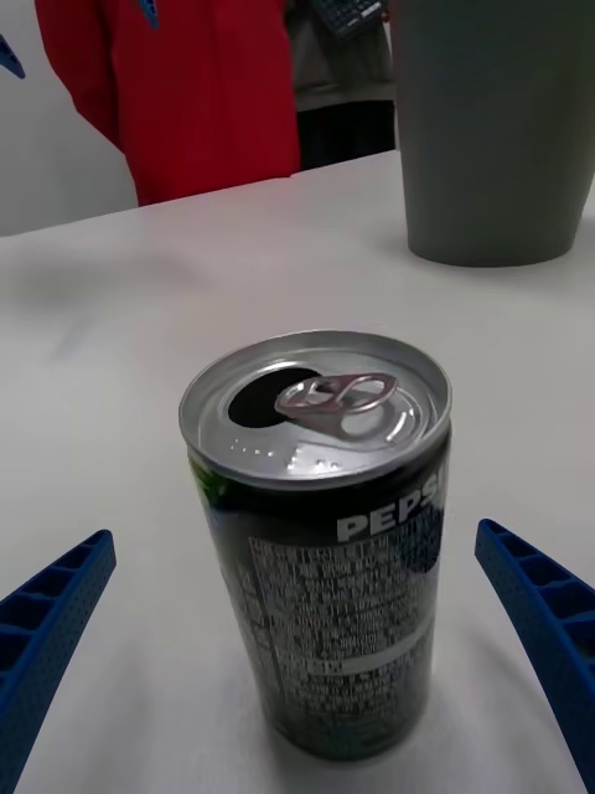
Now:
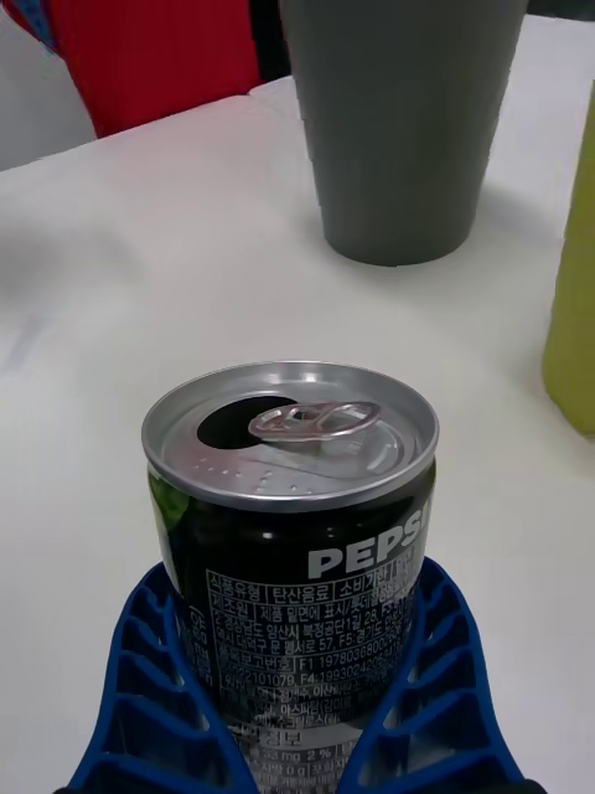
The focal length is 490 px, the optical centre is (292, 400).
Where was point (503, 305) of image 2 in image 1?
out of view
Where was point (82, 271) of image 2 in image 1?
[138, 284]
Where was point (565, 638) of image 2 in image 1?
out of view
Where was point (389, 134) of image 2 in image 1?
[514, 106]
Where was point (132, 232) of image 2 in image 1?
[191, 257]
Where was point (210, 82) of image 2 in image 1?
[255, 164]
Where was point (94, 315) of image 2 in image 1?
[158, 314]
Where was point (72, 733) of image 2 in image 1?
out of view
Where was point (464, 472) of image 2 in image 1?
out of view
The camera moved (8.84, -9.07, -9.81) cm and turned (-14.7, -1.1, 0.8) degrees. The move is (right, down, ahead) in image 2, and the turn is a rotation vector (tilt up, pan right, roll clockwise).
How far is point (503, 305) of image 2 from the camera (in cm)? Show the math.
Same point in image 1: out of view, so can't triangulate
Depth ≈ 41.4 cm
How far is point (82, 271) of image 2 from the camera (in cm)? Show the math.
Same point in image 1: (138, 284)
Lens distortion: small
Without the rotation = (138, 284) rotated by (14.7, 1.1, -0.8) degrees = (131, 143)
Disparity in y = 143 − 271 = -128 px
Pixels from centre = 143 − 400 = -257 px
Depth = (focal length × move down − pixels from centre × move ahead) ÷ disparity = (490 × (-9.07) − (-257) × (-9.81)) ÷ (-128) = (-4444.3 − 2521.17) ÷ (-128) = -6965.47 ÷ (-128) = 54.4 cm
